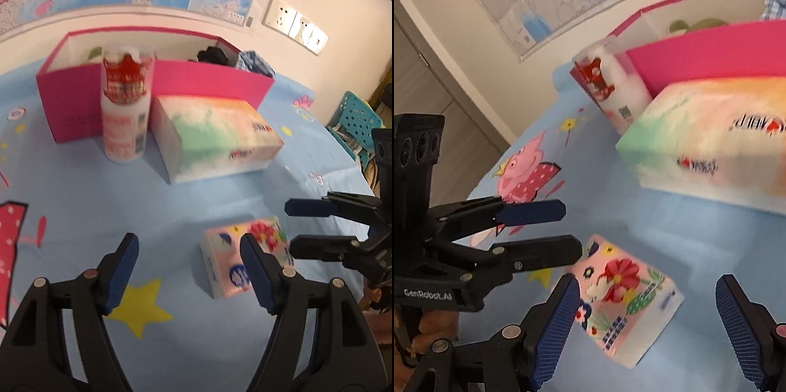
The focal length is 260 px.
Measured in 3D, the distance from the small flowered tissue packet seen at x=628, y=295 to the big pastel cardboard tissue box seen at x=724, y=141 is 9.6 cm.
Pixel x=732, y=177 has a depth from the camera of 12.9 cm.
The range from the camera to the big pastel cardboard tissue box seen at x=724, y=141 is 12.3 cm.
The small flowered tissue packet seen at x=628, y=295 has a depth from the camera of 13.0 cm.
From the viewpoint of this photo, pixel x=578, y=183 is 29.2 cm away.
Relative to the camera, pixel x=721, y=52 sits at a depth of 15.1 cm.
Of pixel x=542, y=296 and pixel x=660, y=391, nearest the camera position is pixel x=660, y=391.
